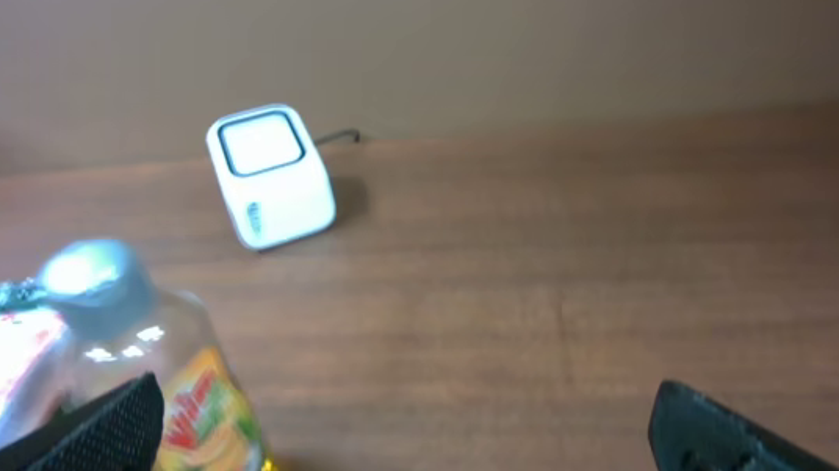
[request] Need to know: does aligning with the bottle require a leftward move of the jaws? Answer in JSON.
[reply] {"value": true}
[request] If we only count the gripper's forward direction, how far is the bottle from the fingertips? In centimeters, please. Answer in JSON.
[reply] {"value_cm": 7.9}
